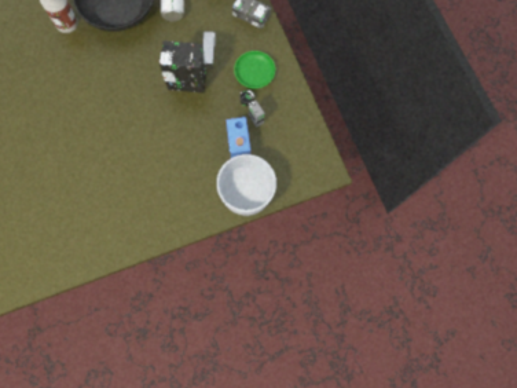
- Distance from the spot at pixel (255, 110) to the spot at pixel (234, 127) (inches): 2.3 inches
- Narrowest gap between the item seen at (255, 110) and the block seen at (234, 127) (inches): 0.8 inches
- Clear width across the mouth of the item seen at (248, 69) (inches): 3.6 inches
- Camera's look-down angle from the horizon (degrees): 76 degrees
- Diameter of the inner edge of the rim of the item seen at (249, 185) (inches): 4.6 inches
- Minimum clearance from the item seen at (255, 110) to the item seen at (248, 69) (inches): 2.0 inches
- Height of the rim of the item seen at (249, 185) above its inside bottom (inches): 2.3 inches
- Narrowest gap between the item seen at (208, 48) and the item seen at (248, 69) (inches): 2.0 inches
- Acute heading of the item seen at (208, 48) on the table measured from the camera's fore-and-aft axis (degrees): 2 degrees
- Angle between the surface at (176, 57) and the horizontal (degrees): 1 degree
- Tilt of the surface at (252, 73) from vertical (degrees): 90 degrees
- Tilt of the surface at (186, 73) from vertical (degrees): 1 degree
